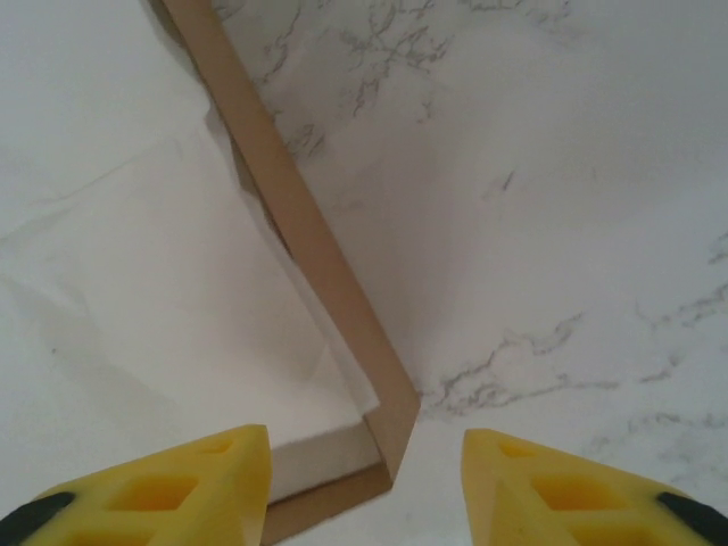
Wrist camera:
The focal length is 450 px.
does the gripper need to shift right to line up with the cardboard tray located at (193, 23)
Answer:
no
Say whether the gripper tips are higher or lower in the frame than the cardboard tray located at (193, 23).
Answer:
lower
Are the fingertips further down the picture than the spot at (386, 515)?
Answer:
no
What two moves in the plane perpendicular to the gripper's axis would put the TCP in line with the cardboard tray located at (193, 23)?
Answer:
left by 5.0 centimetres, then up by 8.2 centimetres
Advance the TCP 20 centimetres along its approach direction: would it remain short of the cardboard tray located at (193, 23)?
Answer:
no
